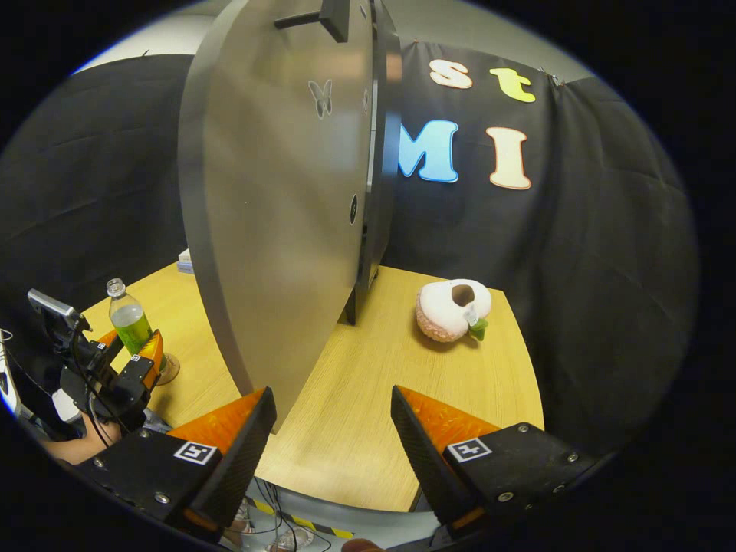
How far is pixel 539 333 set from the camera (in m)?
0.750

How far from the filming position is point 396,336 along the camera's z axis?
509 mm

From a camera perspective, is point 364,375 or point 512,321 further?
point 512,321

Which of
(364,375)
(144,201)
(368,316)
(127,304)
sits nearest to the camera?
(127,304)

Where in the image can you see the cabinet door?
[277, 215]

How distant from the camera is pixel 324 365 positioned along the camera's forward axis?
16.23 inches

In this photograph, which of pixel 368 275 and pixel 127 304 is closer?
pixel 127 304

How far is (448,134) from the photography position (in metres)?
0.682

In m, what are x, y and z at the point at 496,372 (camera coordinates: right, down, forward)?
(0.274, 0.219, 0.423)

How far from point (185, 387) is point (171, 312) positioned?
0.282 metres

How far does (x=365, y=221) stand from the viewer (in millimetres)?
401

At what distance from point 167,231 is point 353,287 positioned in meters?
0.964

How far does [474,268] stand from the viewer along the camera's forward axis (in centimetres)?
83.4

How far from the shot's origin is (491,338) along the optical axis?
0.522 meters

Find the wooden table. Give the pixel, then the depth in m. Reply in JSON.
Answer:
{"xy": [369, 429], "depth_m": 0.297}

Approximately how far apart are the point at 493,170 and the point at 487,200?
12.7cm

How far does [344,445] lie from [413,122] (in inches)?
39.03

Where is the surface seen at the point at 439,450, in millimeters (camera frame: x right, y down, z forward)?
(33, 79, 72)

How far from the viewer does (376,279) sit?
72.5 centimetres
